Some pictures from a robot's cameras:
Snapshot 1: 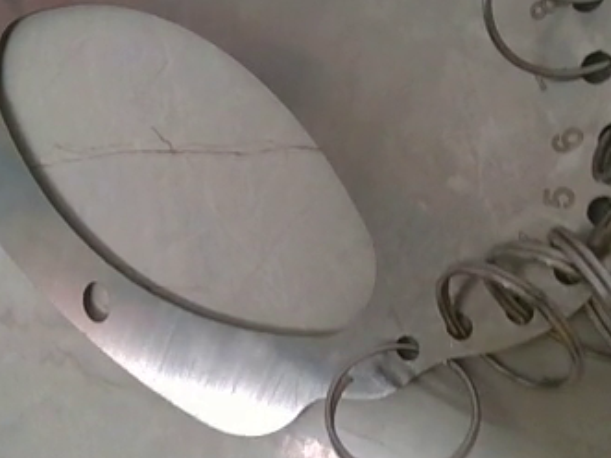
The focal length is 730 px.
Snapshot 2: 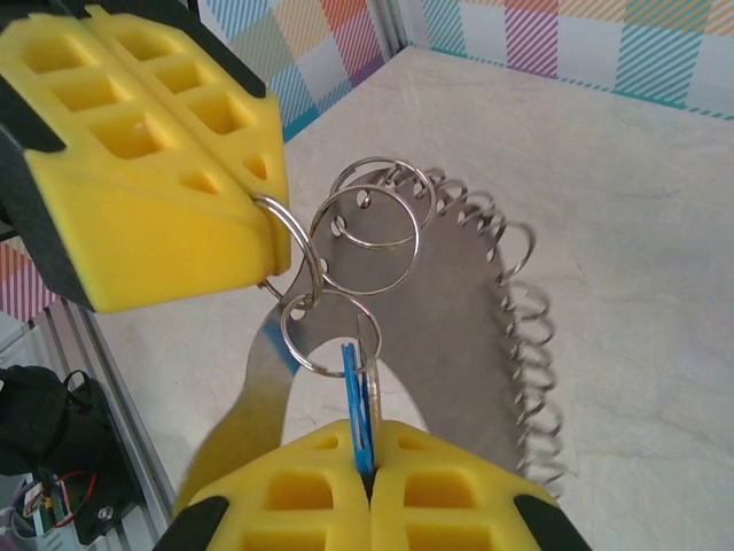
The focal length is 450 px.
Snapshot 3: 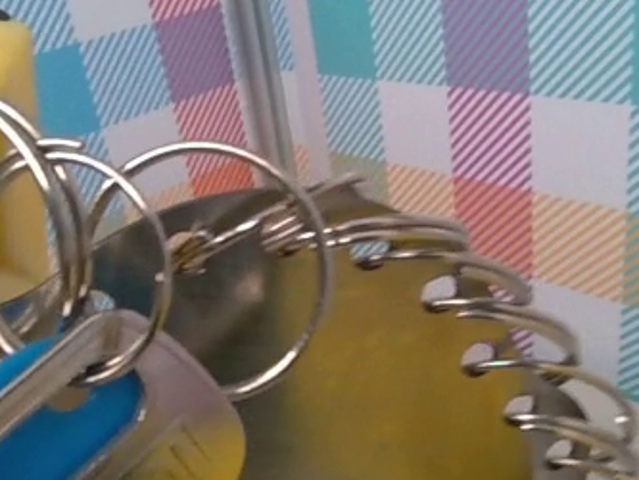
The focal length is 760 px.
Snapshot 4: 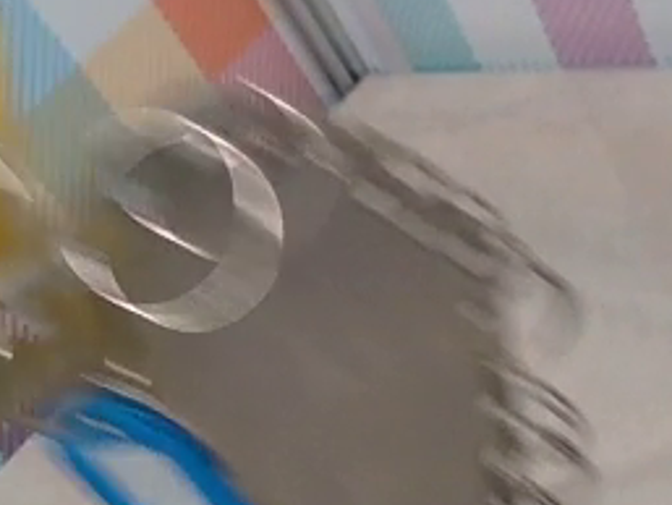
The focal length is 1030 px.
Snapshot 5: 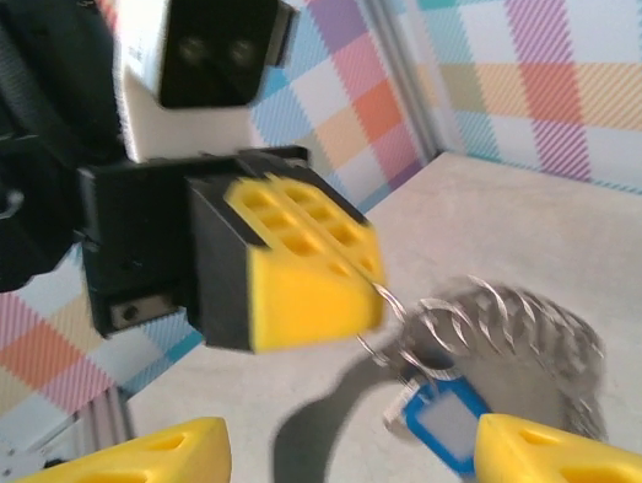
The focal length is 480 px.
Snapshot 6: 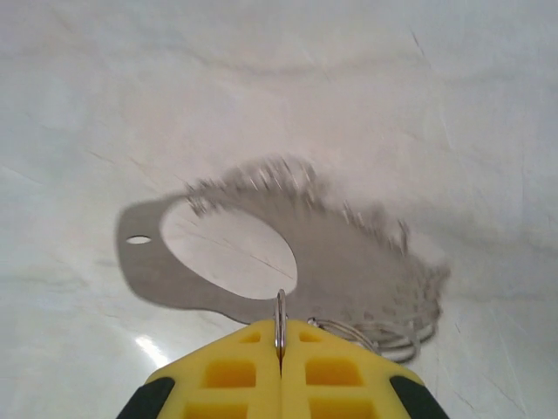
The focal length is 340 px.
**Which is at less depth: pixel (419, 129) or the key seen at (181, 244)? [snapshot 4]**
the key seen at (181, 244)

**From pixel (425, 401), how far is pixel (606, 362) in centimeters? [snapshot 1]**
~2.9 cm

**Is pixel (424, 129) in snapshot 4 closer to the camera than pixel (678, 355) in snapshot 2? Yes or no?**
no

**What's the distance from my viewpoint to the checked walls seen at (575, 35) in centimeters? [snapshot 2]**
~58.8 cm

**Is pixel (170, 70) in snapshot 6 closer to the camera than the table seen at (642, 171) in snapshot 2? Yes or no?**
yes

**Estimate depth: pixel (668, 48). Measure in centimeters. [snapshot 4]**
~71.9 cm

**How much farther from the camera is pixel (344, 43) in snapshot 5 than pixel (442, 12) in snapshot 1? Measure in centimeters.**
71.5 cm

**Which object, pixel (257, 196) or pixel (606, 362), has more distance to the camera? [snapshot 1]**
pixel (257, 196)

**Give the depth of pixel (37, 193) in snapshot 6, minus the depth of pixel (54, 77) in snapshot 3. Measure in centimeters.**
-41.5 cm

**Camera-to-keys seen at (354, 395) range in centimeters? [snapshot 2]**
~7.1 cm

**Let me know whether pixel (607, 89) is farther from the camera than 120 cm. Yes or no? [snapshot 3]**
no

